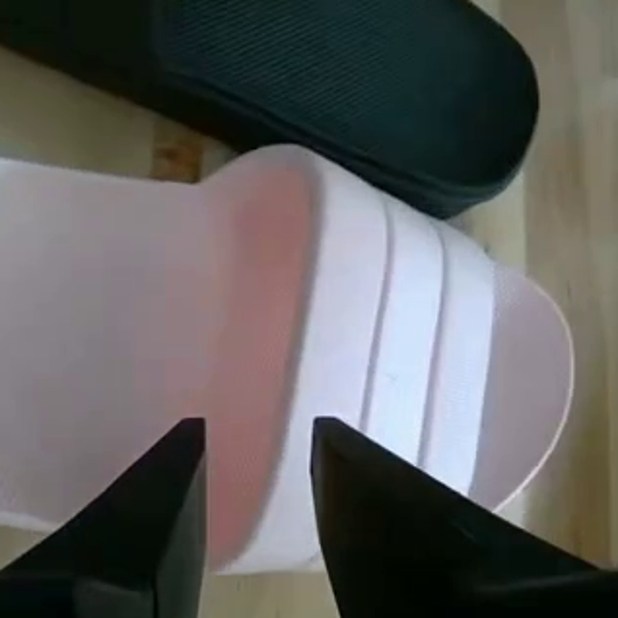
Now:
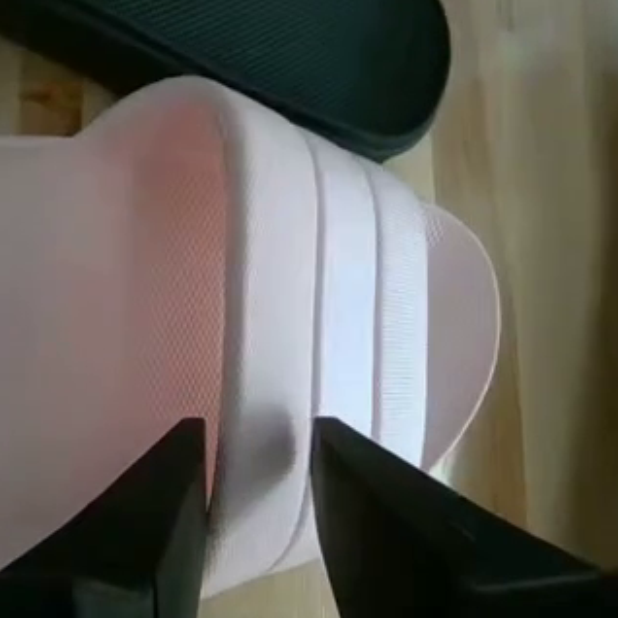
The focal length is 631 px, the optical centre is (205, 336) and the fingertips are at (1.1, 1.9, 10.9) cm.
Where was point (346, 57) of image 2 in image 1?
[435, 117]
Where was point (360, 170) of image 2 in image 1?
[432, 232]
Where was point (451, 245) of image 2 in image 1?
[524, 307]
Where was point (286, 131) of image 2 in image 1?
[365, 195]
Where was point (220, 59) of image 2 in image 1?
[321, 121]
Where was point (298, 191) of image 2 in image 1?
[368, 248]
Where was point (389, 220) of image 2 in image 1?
[456, 279]
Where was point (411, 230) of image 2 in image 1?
[478, 289]
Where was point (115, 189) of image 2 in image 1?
[221, 232]
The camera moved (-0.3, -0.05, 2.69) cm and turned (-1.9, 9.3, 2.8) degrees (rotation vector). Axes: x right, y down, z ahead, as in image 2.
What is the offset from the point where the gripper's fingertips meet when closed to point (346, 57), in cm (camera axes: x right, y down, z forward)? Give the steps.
Match in image 1: (435, 117)
Lens distortion: small
Without the rotation = (435, 117) rotated by (1.9, -9.3, -2.8) degrees = (316, 95)
Shift in y = 95 - 57 = 38 px
Pixels from centre = 95 - 336 = -241 px
Depth = (focal length * move down - pixels from centre * move ahead) / shift = (631 * (-0.05) - (-241) * 2.69) / 38 = (-31.55 - (-648.29)) / 38 = 616.74 / 38 = 16.2 cm
Right of the camera = (x - centre x) * depth / focal length = (346 - 205) * 16.2 / 631 = 3.6 cm
Down from the camera = (y - centre y) * depth / focal length = (57 - 336) * 16.2 / 631 = -7.2 cm
From the fingertips = (right, down, depth) - fingertips = (3.6, -7.2, 16.2) - (1.1, 1.9, 10.9) = (2.5, -9.1, 5.3) cm
Is that point where the fingertips would close? no
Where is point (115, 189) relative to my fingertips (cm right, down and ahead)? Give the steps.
Match in image 1: (221, 232)
Lens distortion: small
Without the rotation = (221, 232) rotated by (1.9, -9.3, -2.8) degrees = (112, 211)
Shift in y = 211 - 189 = 22 px
Pixels from centre = 211 - 336 = -125 px
Depth = (focal length * move down - pixels from centre * move ahead) / shift = (631 * (-0.05) - (-125) * 2.69) / 22 = (-31.55 - (-336.25)) / 22 = 304.7 / 22 = 13.8 cm
Right of the camera = (x - centre x) * depth / focal length = (115 - 205) * 13.8 / 631 = -2.0 cm
Down from the camera = (y - centre y) * depth / focal length = (189 - 336) * 13.8 / 631 = -3.2 cm
From the fingertips = (right, down, depth) - fingertips = (-2.0, -3.2, 13.8) - (1.1, 1.9, 10.9) = (-3.1, -5.1, 2.9) cm
Is that point where the fingertips would close? no
